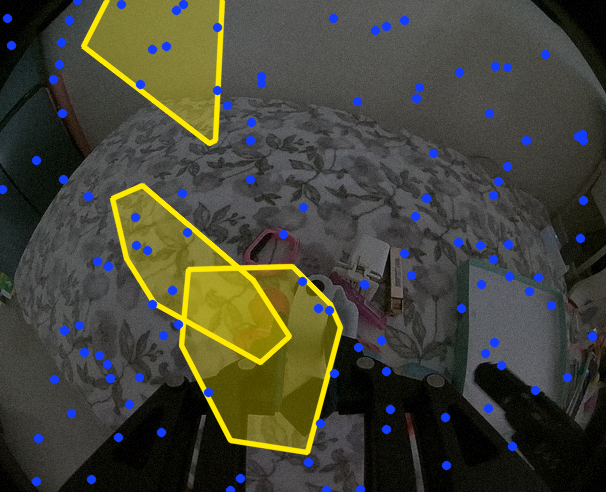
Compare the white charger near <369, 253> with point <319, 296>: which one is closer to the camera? Point <319, 296>.
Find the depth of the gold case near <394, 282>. 238 millimetres.
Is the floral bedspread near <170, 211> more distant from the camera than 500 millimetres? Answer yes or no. No.
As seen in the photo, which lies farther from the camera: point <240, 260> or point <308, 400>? Point <240, 260>.
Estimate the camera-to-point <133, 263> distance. 257 millimetres.
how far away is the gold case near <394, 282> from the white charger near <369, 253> 42 millimetres.
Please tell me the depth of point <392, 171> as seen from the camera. 343 millimetres.
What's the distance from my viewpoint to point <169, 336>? 220 millimetres.
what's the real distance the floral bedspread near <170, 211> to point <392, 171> 351 millimetres.
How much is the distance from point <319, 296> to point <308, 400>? 119 millimetres.
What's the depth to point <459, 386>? 180 millimetres.
